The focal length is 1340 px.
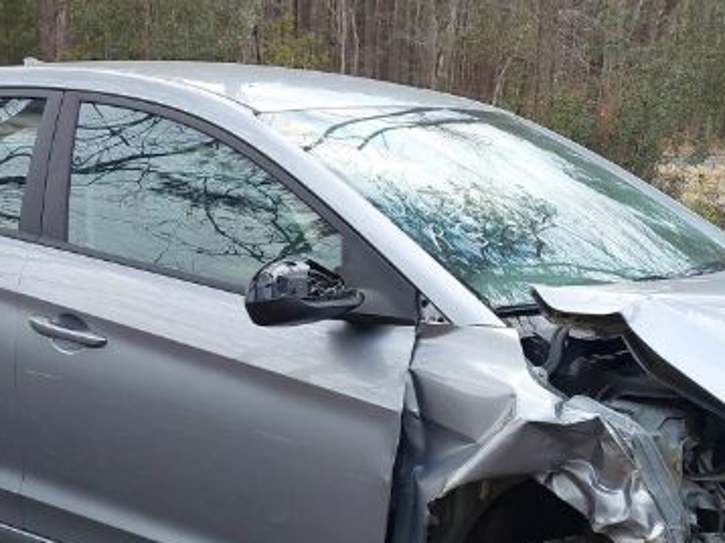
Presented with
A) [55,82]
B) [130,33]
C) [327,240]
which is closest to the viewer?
[327,240]

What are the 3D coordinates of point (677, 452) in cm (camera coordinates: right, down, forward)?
(71, 41, 299)

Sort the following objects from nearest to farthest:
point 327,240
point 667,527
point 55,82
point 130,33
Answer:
1. point 667,527
2. point 327,240
3. point 55,82
4. point 130,33

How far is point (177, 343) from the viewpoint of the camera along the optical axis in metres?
3.51

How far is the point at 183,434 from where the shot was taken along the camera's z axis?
3491 millimetres

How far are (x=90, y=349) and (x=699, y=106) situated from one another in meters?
12.1

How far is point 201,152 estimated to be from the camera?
375 cm

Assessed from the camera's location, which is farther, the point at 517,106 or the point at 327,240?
the point at 517,106

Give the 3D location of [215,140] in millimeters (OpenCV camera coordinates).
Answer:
(-402, -353, 3734)

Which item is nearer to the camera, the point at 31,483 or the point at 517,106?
the point at 31,483

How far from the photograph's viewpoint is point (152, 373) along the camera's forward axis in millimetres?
3545

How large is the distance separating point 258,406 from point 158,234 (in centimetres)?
65

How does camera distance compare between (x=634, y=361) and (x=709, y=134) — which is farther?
(x=709, y=134)

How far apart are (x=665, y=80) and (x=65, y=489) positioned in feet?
38.6

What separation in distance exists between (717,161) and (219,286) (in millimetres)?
14078

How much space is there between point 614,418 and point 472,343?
39 cm

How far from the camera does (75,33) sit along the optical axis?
49.8 ft

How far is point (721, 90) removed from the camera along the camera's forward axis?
14928 millimetres

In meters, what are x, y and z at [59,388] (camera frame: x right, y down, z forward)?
(-0.84, 0.33, 3.73)

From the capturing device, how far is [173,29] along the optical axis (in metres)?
14.5

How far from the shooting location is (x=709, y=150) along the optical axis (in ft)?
50.3

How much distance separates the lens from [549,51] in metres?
16.4

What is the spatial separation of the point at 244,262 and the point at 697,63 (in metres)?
12.0
